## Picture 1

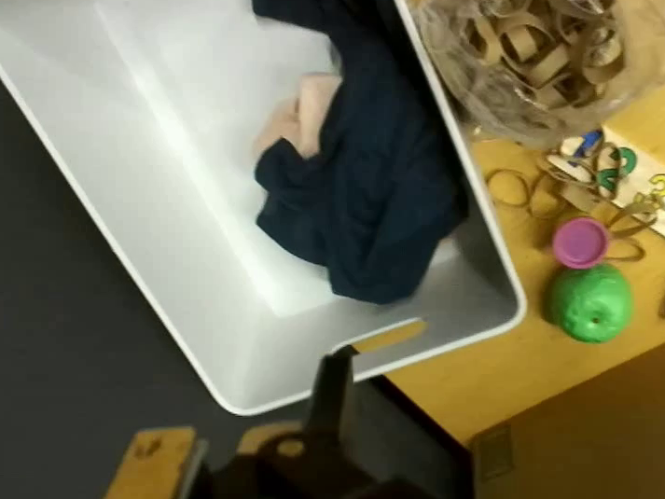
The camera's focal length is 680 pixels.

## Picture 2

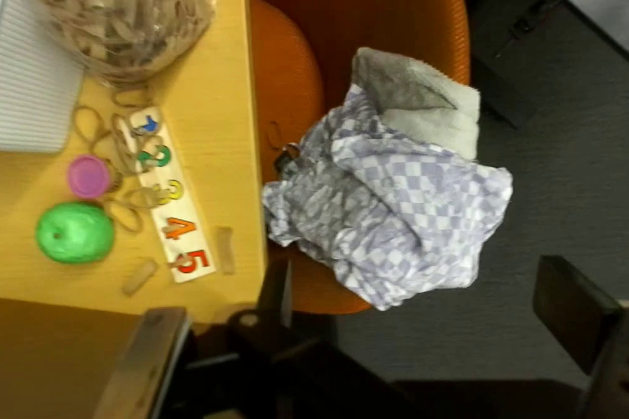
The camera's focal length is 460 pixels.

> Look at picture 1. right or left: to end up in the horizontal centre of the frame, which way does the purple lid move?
Left
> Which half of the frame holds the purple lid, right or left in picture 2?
Left
